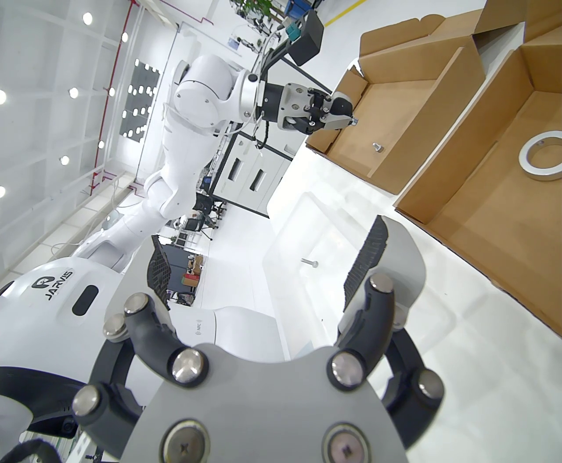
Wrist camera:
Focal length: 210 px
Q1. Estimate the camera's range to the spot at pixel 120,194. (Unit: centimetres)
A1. 562.7cm

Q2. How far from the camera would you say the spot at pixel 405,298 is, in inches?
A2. 3.0in

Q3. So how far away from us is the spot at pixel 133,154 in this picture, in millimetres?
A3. 5596mm

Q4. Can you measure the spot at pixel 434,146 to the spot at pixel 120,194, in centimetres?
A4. 682.9cm

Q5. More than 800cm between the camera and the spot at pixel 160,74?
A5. No

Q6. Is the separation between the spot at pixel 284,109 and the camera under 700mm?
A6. Yes

